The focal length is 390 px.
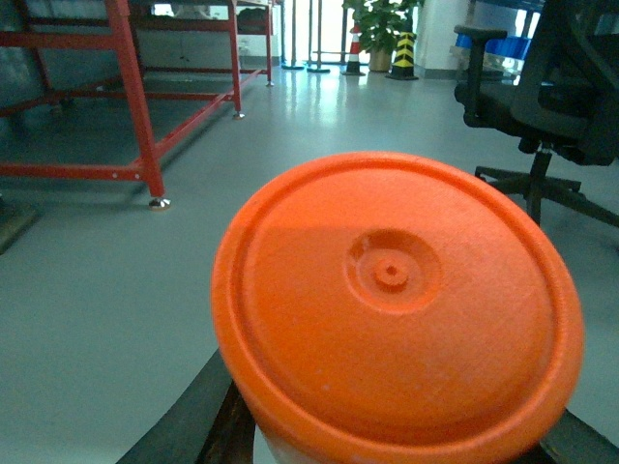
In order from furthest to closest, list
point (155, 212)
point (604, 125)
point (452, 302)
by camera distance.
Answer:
point (155, 212)
point (604, 125)
point (452, 302)

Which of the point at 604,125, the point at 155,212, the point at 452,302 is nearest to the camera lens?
the point at 452,302

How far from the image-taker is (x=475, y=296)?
60mm

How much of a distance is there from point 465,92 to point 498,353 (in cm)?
143.5

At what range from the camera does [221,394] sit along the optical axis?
0.068 meters

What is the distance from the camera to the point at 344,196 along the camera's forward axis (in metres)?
0.064

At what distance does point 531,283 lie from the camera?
6.0 centimetres

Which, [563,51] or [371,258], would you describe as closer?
[371,258]

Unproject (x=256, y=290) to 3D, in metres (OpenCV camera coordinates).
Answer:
(-0.009, 0.008, 0.062)

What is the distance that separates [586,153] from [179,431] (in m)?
1.268

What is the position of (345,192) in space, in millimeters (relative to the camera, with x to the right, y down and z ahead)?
(5, -8, 64)

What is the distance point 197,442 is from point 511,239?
0.196 feet

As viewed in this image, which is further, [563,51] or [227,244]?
[563,51]

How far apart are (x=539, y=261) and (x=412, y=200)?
0.022 meters

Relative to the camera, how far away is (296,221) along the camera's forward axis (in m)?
0.063

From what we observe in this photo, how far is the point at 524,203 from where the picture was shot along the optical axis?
61.73 inches

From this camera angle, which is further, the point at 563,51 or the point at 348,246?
the point at 563,51

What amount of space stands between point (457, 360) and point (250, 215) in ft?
0.131

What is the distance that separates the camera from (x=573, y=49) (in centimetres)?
96.2

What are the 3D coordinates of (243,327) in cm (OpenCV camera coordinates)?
(-1.1, 1.4, 6.1)

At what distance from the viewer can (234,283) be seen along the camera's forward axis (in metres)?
0.062

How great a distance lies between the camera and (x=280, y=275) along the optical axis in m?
0.062
